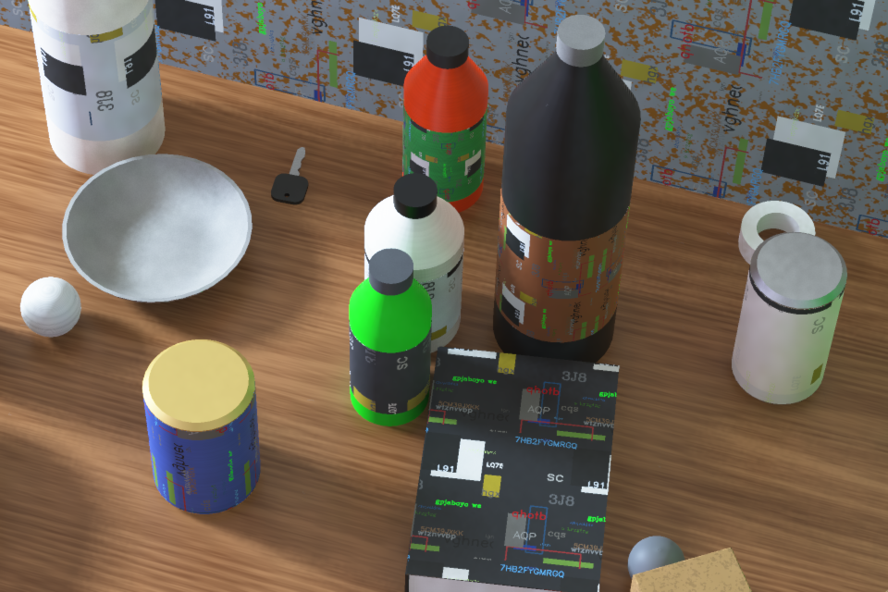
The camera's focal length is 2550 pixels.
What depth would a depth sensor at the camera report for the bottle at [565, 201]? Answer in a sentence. Along the camera's viewing axis, the bottle at [565, 201] is 1.66 m out.
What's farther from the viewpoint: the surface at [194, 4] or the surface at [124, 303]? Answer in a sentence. Between the surface at [124, 303] and the surface at [194, 4], the one that lies farther from the camera is the surface at [194, 4].
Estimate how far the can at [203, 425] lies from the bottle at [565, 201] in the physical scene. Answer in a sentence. Taking depth into account, the bottle at [565, 201] and the can at [203, 425] are 0.28 m apart.
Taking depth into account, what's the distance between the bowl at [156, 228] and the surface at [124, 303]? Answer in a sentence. The bowl at [156, 228] and the surface at [124, 303] are 0.07 m apart.
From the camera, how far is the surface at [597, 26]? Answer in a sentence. The estimated depth of the surface at [597, 26] from the camera is 1.60 m.
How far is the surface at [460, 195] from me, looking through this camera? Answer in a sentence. In this image, the depth of the surface at [460, 195] is roughly 1.89 m.
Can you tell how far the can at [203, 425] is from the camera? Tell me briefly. The scene depth at the can at [203, 425] is 1.66 m.
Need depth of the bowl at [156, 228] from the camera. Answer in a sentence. The z-distance from the camera to the bowl at [156, 228] is 1.89 m.
